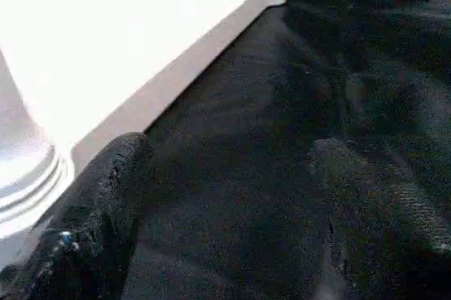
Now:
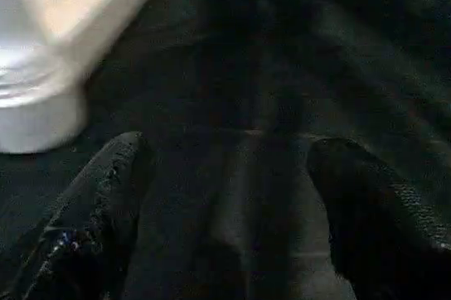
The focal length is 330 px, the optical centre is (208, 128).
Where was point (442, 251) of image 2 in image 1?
on the gripper
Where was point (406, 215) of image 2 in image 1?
on the gripper
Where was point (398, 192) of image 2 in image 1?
on the gripper
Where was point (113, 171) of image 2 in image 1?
on the gripper
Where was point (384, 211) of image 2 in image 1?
on the gripper
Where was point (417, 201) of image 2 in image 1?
on the gripper
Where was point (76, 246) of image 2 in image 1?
on the gripper
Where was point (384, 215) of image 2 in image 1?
on the gripper
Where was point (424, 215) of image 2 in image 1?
on the gripper
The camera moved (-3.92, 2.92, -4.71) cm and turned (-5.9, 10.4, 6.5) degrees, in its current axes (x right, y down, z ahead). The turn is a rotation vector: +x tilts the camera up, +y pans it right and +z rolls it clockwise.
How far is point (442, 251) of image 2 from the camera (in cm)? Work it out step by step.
Match in image 1: it moves with the camera, so can't triangulate
Depth ≈ 5.7 cm
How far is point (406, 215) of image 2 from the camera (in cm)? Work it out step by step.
Match in image 1: it moves with the camera, so can't triangulate
Depth ≈ 6.5 cm
